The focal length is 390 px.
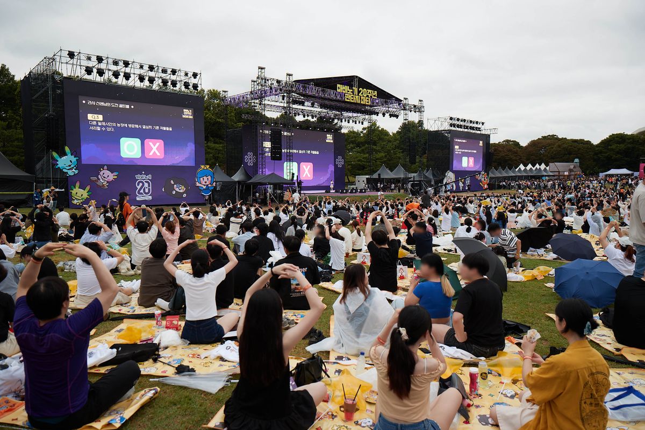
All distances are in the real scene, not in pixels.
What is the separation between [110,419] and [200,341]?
1607 millimetres

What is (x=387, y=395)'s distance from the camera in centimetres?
240

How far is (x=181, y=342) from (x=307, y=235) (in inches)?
322

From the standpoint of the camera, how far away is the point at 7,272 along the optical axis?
4.50m

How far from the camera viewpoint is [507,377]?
3854 millimetres

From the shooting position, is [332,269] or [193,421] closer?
[193,421]

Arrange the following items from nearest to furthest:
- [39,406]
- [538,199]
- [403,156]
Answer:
1. [39,406]
2. [538,199]
3. [403,156]

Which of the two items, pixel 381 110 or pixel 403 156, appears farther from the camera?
pixel 403 156

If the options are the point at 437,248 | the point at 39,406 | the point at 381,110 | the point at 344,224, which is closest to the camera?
the point at 39,406

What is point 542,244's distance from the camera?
10.1 m

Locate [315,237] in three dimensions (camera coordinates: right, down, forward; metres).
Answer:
(-0.18, 0.54, 9.52)

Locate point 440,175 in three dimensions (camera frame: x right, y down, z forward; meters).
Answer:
(11.76, -3.94, 39.09)

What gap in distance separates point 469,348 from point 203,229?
11316 millimetres

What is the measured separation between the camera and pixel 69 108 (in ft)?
63.8

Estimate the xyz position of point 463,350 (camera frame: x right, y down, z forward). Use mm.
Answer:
(1481, 1424, 4133)

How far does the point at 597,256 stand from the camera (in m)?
10.0

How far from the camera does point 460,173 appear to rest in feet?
135

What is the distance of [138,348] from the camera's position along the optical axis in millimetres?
4285

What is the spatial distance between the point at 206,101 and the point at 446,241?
34.8 metres

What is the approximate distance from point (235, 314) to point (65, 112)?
19417 millimetres

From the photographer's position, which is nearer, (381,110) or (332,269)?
(332,269)

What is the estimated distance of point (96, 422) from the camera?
3.00 m

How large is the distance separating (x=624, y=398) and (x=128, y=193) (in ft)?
73.8
